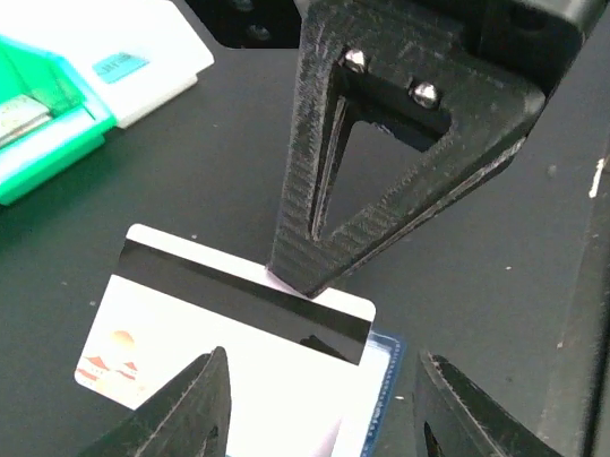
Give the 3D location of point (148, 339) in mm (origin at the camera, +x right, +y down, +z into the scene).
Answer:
(-48, 34, 138)

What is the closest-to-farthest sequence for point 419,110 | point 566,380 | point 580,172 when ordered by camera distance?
point 419,110 < point 566,380 < point 580,172

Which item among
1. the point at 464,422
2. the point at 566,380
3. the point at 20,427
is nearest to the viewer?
the point at 464,422

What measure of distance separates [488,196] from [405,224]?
0.22m

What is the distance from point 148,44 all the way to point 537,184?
1.390 ft

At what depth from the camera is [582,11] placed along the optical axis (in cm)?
8.0

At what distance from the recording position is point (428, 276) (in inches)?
10.58

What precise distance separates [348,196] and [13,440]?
246mm

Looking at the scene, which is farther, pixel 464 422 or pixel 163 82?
pixel 163 82

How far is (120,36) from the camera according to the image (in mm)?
521

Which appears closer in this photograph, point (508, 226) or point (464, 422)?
point (464, 422)

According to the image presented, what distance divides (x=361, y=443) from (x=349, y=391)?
0.311 feet

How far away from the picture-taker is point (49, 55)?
0.38m

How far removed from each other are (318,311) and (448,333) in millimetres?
142

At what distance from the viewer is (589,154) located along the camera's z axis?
322 millimetres

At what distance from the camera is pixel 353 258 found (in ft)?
0.39

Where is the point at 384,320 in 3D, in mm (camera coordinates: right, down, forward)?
(45, 53, 253)

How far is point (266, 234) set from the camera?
311 mm

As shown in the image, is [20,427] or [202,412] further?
[20,427]

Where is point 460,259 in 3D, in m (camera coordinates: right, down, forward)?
(0.097, 0.019, 0.274)

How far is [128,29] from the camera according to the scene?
502 mm

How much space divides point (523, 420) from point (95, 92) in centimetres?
39.4

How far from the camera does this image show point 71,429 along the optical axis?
235 mm
